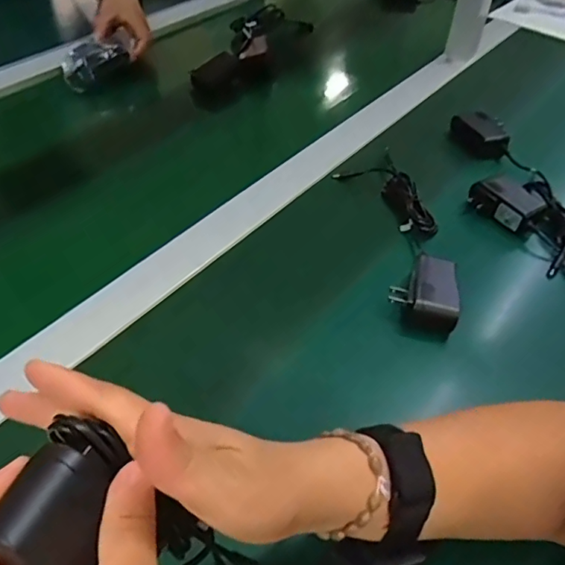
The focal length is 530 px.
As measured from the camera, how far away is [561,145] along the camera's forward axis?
0.99 metres

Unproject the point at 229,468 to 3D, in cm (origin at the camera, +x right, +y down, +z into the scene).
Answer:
(-2.1, 7.3, 20.7)

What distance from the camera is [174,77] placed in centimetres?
103.4

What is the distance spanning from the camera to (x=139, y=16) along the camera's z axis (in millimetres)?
775

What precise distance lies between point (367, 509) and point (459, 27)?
81.6cm

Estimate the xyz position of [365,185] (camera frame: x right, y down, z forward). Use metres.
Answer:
(0.096, -0.111, 0.606)

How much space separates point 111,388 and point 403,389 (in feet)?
1.64

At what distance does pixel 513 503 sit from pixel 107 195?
0.65m

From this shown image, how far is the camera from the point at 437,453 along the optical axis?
322 millimetres

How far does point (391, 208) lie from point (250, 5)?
695 mm

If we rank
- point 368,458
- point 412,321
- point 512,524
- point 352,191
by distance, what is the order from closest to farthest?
point 368,458 → point 512,524 → point 412,321 → point 352,191

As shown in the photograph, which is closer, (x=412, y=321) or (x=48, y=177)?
(x=412, y=321)

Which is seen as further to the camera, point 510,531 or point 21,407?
point 510,531

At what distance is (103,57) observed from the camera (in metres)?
0.75

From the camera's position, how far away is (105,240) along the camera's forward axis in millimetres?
773

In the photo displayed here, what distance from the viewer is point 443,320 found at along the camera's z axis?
17.95 inches

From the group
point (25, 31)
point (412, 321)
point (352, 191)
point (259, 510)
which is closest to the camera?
point (259, 510)

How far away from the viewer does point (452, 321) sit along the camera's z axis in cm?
45.5

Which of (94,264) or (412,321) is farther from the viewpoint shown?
(94,264)

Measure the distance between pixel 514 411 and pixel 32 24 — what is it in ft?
3.96

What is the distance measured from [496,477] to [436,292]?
18.7 cm

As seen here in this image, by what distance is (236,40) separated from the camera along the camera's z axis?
0.89 metres

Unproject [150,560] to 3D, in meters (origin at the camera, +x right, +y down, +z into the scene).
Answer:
(-0.051, 0.109, 0.206)
